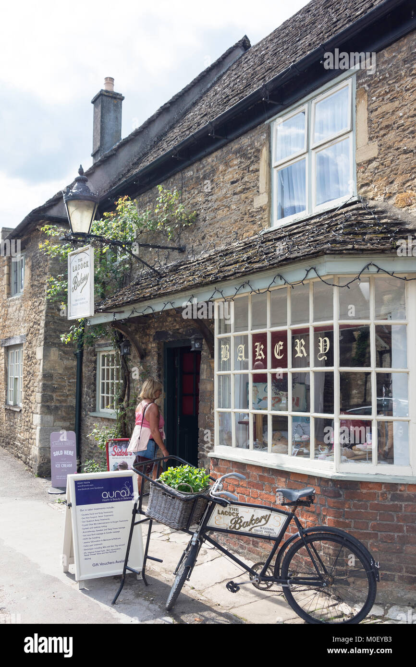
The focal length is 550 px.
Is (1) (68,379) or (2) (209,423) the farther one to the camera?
(1) (68,379)

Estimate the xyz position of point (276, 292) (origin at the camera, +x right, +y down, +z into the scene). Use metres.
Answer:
(0.68, -0.41, 5.42)

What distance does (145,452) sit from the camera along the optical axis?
7.16 meters

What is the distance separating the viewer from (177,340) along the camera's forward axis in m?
8.16

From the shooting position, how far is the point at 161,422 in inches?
288

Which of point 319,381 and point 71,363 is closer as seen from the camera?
point 319,381

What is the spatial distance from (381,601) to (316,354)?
2.06 m

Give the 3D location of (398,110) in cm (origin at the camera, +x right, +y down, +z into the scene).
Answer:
(183, -214, 523)

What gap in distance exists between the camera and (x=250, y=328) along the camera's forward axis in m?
5.68

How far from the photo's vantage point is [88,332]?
10.7 meters

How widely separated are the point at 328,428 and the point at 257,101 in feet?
13.9

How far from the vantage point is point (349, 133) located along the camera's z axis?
5.77m

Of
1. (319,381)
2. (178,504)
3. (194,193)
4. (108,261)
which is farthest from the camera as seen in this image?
(108,261)

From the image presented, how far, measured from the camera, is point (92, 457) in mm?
10883

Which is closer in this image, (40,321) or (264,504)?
(264,504)

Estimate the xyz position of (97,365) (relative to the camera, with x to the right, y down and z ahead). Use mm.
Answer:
(-2263, 663, 11172)

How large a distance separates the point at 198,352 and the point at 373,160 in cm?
409

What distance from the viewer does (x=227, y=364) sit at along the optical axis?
614 centimetres

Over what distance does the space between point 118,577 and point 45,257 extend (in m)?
8.12

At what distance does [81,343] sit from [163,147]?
13.9 feet

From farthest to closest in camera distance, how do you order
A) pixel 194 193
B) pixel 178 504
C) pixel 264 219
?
pixel 194 193
pixel 264 219
pixel 178 504

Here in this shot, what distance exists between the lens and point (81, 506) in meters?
4.88

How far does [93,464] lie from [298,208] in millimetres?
6366
